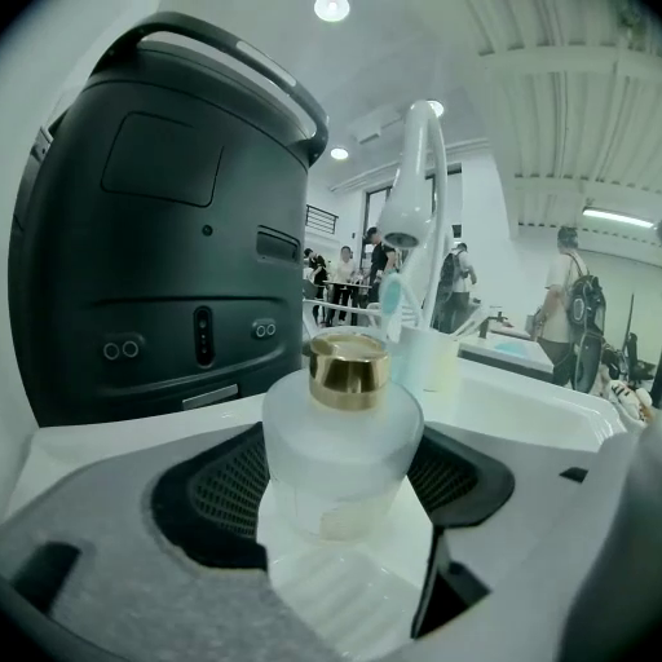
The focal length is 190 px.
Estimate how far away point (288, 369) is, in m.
0.423
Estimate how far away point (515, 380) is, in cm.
33.8
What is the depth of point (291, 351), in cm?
42.7
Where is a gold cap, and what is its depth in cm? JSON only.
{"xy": [349, 363], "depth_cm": 5.9}
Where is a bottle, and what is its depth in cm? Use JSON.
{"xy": [344, 431], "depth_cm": 6.1}
